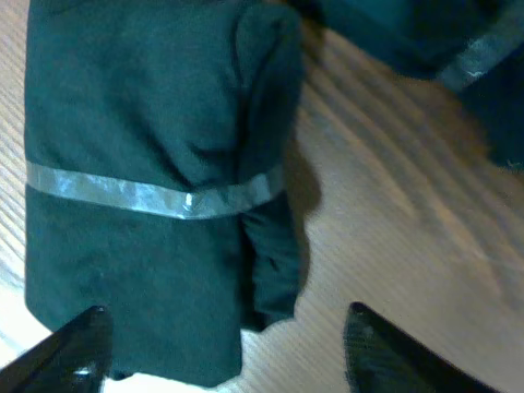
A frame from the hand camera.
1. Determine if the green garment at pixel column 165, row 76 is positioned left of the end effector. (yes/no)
yes
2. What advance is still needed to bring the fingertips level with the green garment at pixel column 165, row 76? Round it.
8 centimeters
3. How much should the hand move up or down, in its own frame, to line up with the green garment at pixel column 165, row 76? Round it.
up by 5 centimeters
